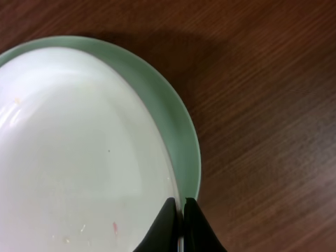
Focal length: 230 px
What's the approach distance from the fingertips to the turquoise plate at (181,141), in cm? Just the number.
8.4
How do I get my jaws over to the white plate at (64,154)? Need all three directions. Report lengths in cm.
left: 6.8; up: 0.1; forward: 4.1
